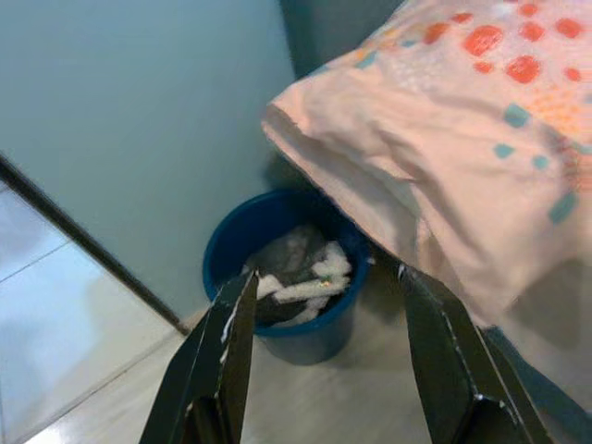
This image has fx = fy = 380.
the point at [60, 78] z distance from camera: 43 cm
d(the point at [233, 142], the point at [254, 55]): 14 cm
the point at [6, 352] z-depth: 96 cm
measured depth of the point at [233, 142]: 63 cm
